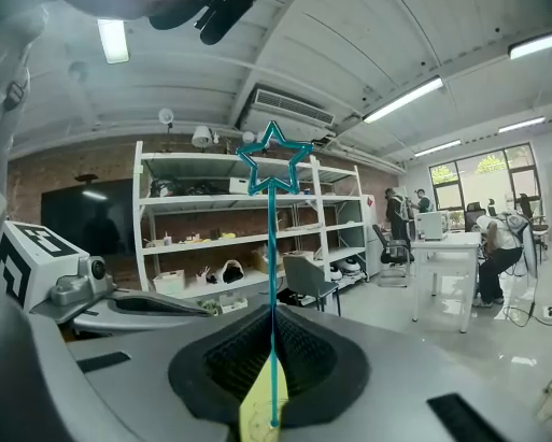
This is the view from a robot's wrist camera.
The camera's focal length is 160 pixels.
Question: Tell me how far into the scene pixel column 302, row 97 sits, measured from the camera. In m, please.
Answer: about 2.1 meters

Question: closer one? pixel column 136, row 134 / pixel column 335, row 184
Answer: pixel column 136, row 134

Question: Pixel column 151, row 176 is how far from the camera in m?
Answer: about 1.7 meters

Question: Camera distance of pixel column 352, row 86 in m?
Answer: about 1.8 meters

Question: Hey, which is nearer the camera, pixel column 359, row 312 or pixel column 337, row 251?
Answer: pixel column 359, row 312

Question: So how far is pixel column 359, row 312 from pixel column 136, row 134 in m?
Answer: about 3.8 meters

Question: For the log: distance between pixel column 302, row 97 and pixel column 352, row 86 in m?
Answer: about 0.8 meters

